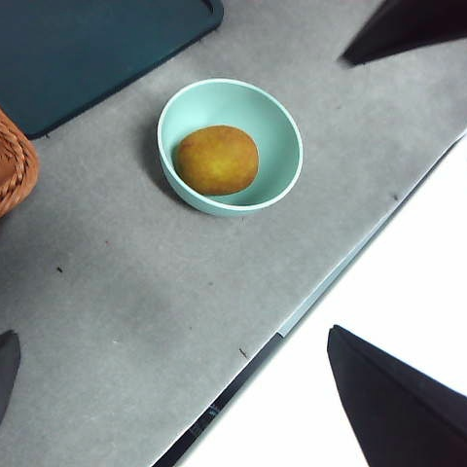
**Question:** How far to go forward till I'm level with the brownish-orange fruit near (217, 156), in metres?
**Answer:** 0.248 metres

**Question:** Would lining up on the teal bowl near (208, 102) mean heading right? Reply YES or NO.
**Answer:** YES

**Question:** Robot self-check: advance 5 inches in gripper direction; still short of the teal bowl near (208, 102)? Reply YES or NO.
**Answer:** YES

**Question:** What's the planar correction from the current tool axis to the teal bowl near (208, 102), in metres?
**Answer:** 0.028 metres to the right / 0.043 metres up

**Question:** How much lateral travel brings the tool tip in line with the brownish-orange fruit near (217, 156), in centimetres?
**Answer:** 3.2 centimetres to the right

